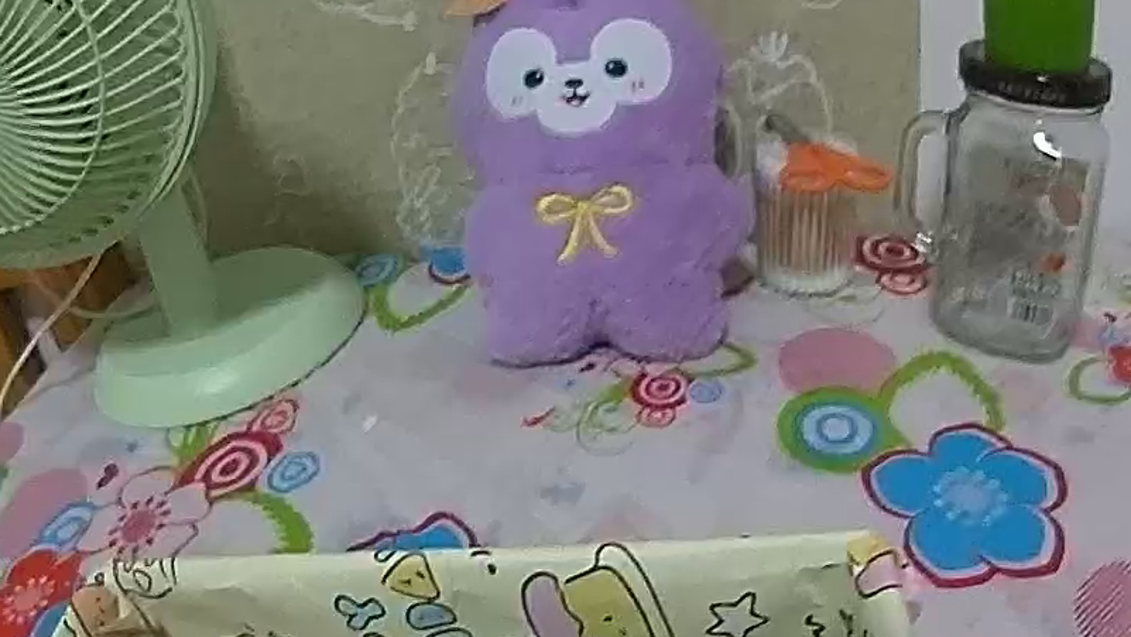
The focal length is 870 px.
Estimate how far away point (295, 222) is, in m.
0.566
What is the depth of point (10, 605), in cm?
33.8
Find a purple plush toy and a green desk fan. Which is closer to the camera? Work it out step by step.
Purple plush toy: pixel (602, 225), depth: about 38.7 cm
Green desk fan: pixel (13, 41), depth: about 27.2 cm
Comparison: 27.2 < 38.7
Closer: green desk fan
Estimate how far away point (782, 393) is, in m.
0.384
